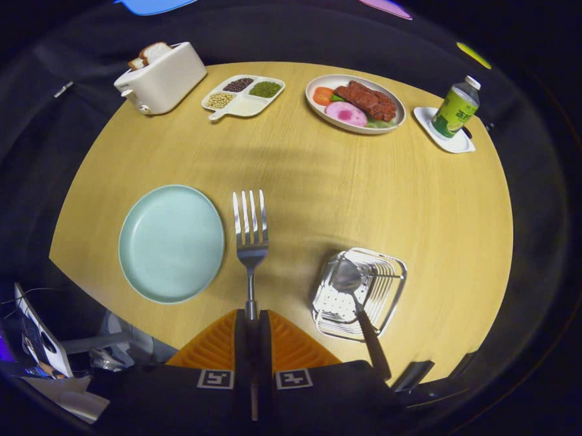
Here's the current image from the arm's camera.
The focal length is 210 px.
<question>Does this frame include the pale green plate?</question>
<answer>Yes.</answer>
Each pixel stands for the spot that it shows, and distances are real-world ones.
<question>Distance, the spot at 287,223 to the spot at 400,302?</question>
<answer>21.4 centimetres.</answer>
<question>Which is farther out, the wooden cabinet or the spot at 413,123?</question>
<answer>I don't see the wooden cabinet anywhere in the frame.</answer>
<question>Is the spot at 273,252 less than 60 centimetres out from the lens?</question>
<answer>Yes.</answer>
